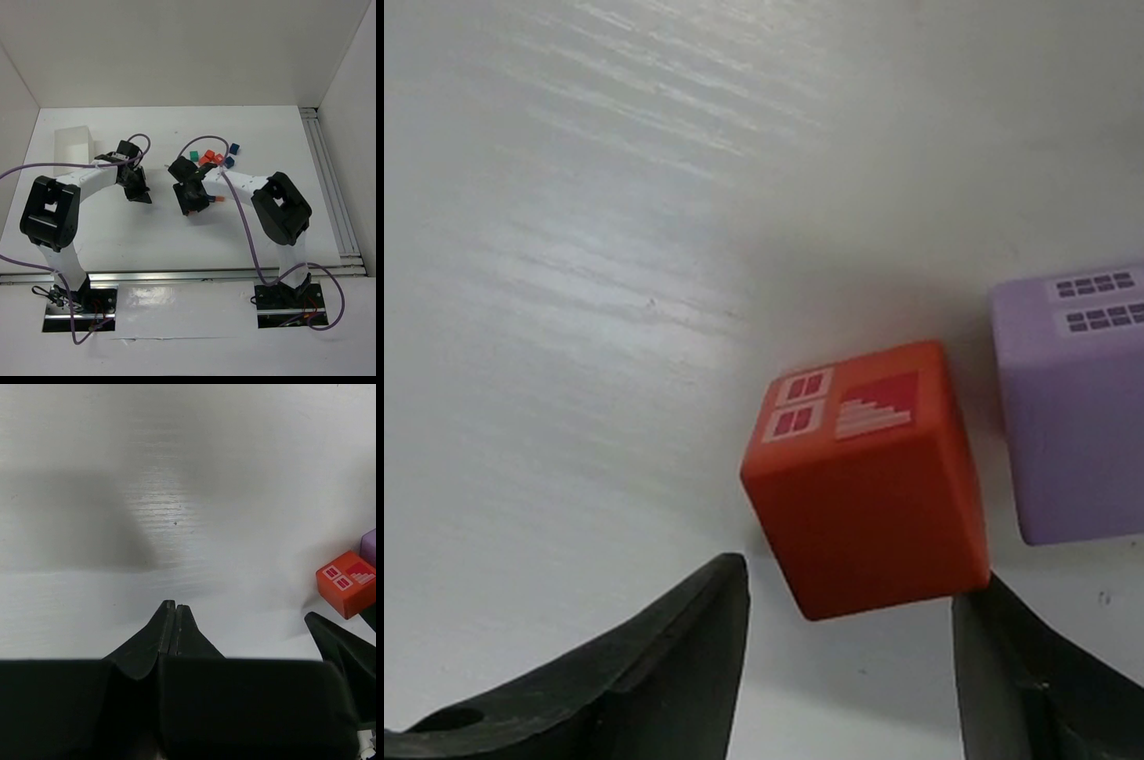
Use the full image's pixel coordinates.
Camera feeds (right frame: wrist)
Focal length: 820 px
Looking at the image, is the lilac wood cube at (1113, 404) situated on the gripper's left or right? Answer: Looks like right.
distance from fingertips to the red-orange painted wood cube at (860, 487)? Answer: Close to 4.2 centimeters.
